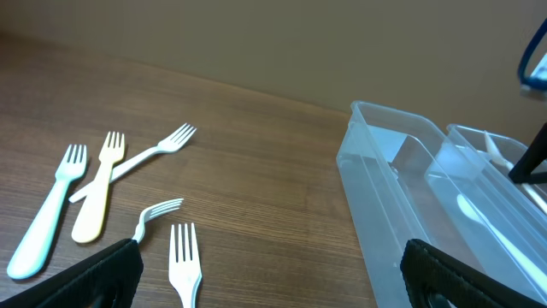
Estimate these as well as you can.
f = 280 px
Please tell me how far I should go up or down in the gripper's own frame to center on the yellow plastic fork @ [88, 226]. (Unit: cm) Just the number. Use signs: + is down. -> 9.5
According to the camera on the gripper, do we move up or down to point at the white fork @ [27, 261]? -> down
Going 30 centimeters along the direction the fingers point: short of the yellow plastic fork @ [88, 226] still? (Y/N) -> N
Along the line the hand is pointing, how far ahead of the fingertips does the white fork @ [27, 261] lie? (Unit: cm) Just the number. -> 8.3
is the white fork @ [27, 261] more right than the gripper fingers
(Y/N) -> N
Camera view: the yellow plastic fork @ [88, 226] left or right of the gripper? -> left
